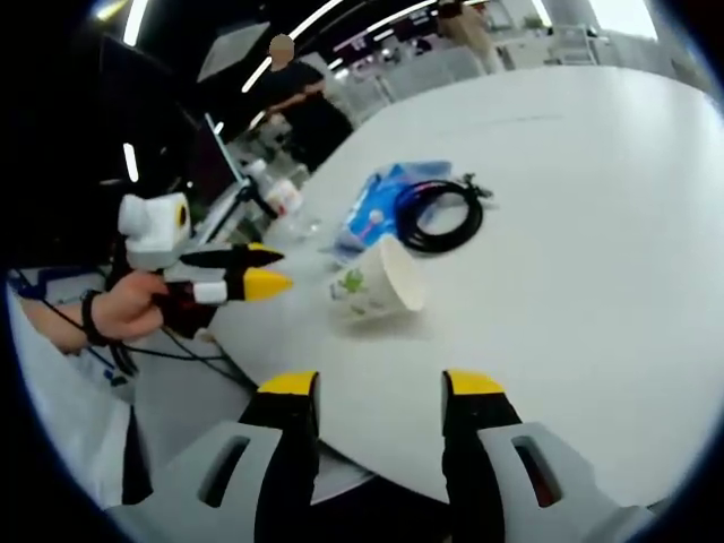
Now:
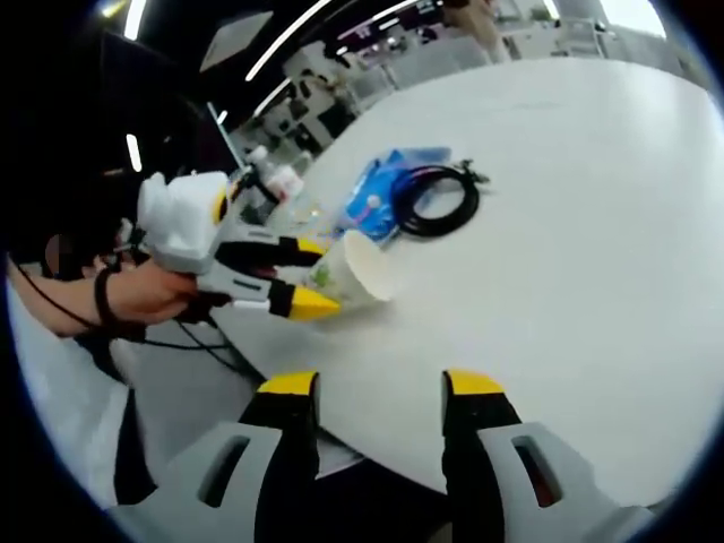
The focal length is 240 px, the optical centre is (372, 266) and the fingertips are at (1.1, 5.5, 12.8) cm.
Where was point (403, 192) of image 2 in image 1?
[406, 207]
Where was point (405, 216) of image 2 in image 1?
[409, 232]
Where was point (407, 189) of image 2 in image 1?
[411, 204]
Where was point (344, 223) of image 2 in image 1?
[346, 238]
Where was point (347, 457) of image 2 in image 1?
[355, 476]
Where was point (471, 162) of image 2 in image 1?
[473, 176]
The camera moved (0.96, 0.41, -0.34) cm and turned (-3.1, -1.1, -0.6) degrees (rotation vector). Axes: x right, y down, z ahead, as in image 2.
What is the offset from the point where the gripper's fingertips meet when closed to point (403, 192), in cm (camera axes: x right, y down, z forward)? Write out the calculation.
Match in image 1: (406, 207)
Lens distortion: small
Without the rotation = (406, 207) rotated by (3.1, 1.1, 0.6) degrees = (412, 193)
Disparity in x = 412 - 403 = 9 px, too small to triangulate
Depth by eye ≈ 29.5 cm
Right of the camera ≈ 3.9 cm
Down from the camera ≈ -9.4 cm
Offset = (right, down, depth) - fingertips = (3.9, -9.4, 29.5) - (1.1, 5.5, 12.8) = (2.8, -14.9, 16.7) cm
Between the fingers? no
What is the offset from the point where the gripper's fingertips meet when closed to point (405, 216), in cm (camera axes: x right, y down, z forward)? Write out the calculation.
Match in image 1: (409, 232)
Lens distortion: too large to triangulate
Depth by eye ≈ 27.4 cm
Right of the camera ≈ 3.9 cm
Down from the camera ≈ -5.8 cm
Offset = (right, down, depth) - fingertips = (3.9, -5.8, 27.4) - (1.1, 5.5, 12.8) = (2.8, -11.3, 14.6) cm
Between the fingers? no
